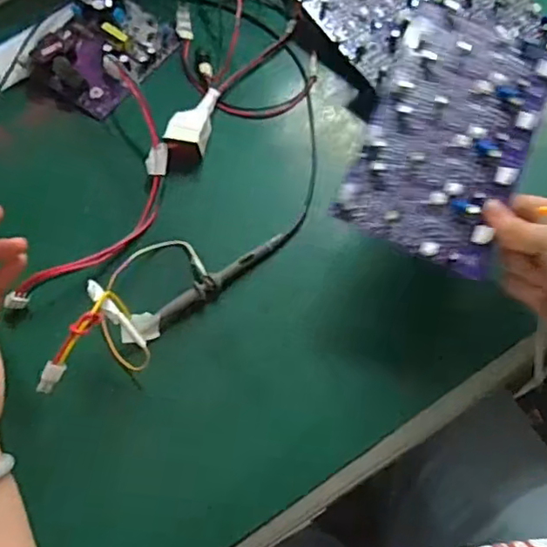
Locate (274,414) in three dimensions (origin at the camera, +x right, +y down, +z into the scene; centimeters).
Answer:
(0.2, 10.9, 45.2)

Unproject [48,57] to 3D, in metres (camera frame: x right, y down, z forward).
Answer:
(-0.200, -0.193, 0.544)

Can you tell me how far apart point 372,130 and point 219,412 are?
0.783 feet

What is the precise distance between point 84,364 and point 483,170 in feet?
1.062

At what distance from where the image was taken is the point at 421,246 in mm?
388

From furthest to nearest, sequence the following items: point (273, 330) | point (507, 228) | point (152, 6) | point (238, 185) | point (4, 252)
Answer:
1. point (152, 6)
2. point (238, 185)
3. point (273, 330)
4. point (4, 252)
5. point (507, 228)

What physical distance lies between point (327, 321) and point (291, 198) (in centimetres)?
11.6

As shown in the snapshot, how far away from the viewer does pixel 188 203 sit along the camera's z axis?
1.672ft

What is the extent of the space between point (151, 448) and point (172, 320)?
0.097 meters

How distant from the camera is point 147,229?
0.498 m

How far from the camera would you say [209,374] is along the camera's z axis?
456 mm

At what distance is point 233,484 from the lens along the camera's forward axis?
436 millimetres

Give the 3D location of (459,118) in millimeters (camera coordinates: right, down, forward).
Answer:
(134, -111, 408)

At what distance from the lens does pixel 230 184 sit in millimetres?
518

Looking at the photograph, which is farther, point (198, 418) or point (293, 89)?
point (293, 89)

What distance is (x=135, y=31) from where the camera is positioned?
0.572 metres

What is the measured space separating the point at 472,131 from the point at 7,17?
1.531ft

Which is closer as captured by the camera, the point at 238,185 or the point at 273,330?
the point at 273,330

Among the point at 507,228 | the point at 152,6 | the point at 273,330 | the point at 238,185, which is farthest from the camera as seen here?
the point at 152,6

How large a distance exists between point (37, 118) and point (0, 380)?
0.268m

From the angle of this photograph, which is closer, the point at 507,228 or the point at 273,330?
the point at 507,228

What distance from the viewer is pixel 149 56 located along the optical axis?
56.6 cm

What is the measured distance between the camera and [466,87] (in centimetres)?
41.4
